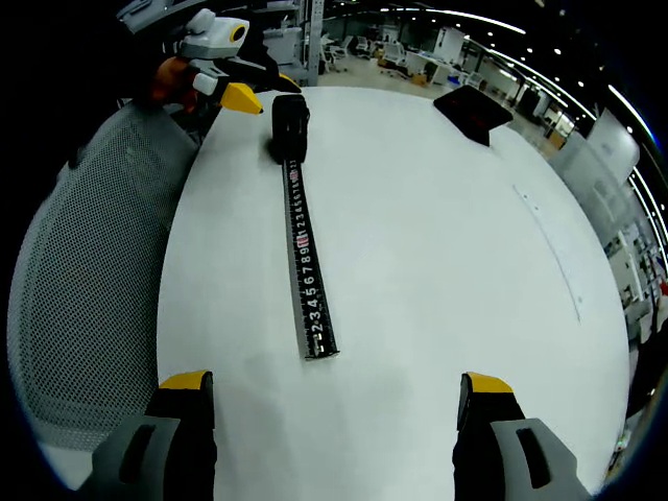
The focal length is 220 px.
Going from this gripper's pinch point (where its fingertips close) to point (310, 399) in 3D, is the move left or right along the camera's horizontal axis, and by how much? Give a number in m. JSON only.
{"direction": "left", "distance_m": 0.022}

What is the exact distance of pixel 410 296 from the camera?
7.35 inches

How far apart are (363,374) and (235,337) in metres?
0.104

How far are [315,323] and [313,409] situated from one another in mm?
67

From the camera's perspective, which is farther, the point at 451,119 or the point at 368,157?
the point at 451,119

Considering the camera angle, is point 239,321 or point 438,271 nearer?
point 239,321

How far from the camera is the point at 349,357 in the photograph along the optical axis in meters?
0.159

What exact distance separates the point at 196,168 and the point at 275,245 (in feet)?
0.622

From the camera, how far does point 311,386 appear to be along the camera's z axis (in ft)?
0.481

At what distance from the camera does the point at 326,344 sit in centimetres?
15.0

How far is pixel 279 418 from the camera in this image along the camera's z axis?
0.132 m

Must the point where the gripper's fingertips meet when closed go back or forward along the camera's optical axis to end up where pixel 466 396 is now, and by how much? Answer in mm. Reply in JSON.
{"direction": "back", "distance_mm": 48}

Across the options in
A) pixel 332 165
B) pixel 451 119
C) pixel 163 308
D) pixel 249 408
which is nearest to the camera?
pixel 249 408

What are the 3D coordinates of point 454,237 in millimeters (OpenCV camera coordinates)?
(134, -32, 223)

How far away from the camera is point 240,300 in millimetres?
171

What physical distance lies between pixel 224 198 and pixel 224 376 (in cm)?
18.4

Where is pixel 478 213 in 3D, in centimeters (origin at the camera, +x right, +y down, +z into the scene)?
(19.3, -7.1, 24.9)

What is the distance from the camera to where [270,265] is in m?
0.189

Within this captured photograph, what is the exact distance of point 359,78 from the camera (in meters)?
2.360

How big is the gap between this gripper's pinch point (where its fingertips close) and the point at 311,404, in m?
0.048

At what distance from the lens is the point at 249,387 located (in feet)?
0.461

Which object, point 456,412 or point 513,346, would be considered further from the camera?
point 513,346

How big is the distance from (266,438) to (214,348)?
83mm

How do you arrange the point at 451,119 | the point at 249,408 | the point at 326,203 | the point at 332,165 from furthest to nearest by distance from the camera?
the point at 451,119
the point at 332,165
the point at 326,203
the point at 249,408

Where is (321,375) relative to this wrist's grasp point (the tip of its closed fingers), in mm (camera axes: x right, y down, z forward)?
(-14, 20, 26)

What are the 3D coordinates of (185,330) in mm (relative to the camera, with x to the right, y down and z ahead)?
(-129, 55, 152)

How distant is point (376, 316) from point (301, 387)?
8.2 cm
